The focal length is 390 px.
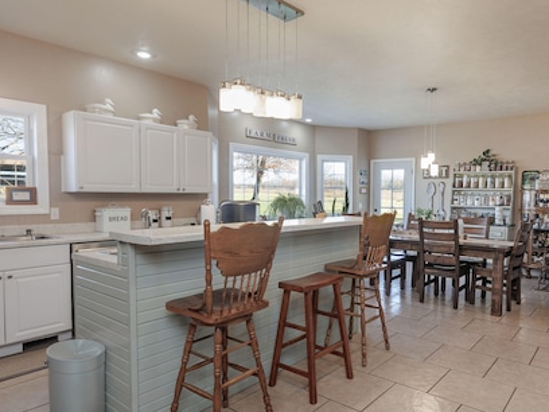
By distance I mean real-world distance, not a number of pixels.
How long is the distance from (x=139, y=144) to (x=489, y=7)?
343 cm

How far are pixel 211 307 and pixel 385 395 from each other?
1304mm

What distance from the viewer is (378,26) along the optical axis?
3.14m

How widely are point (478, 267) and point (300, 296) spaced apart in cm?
254

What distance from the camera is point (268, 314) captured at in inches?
106

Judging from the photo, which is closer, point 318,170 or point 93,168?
point 93,168

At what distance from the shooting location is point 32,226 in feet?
12.9

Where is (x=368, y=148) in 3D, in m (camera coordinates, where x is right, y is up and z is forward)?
(1.95, 1.17, 7.96)

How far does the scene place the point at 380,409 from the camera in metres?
2.21

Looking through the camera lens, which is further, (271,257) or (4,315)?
(4,315)

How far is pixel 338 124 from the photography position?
7.38 meters

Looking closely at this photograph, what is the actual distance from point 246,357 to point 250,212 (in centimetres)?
260

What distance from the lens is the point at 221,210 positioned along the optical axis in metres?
4.95

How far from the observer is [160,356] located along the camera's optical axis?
7.16 ft

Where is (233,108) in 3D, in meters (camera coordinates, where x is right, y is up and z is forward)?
(-0.25, 0.63, 2.64)

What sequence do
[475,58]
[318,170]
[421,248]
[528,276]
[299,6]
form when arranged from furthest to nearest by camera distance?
[318,170], [528,276], [421,248], [475,58], [299,6]

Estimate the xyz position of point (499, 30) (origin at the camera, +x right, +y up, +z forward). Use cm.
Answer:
(185, 144, 303)

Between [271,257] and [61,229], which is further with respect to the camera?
[61,229]

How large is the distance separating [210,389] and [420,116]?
5610 mm

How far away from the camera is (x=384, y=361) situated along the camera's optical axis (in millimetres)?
2864

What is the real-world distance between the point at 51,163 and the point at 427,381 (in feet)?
12.5

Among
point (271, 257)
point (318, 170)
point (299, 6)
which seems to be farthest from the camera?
point (318, 170)

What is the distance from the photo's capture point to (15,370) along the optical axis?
3093 millimetres
